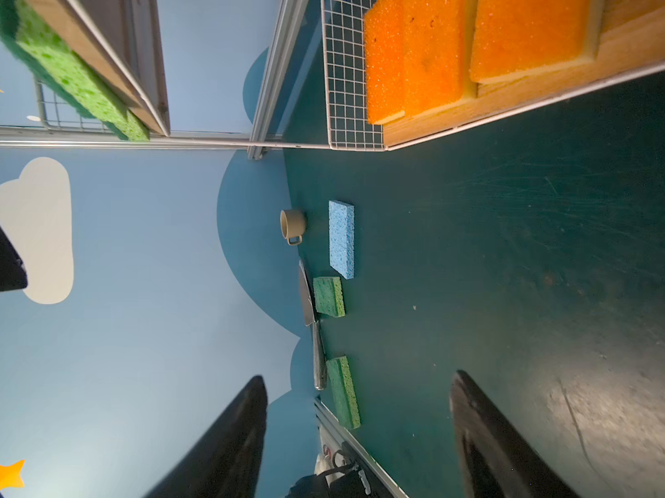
lateral and vertical end effector move to the orange sponge at (534,37) (meters): 0.108 right / 0.112 up
approach-axis distance from the gripper tips to the blue sponge at (340,211) (meters): 0.380
fingertip approach offset of the orange sponge at (534,37) (meters): 0.137
L/R of the blue sponge at (340,211) w.r.t. gripper: left
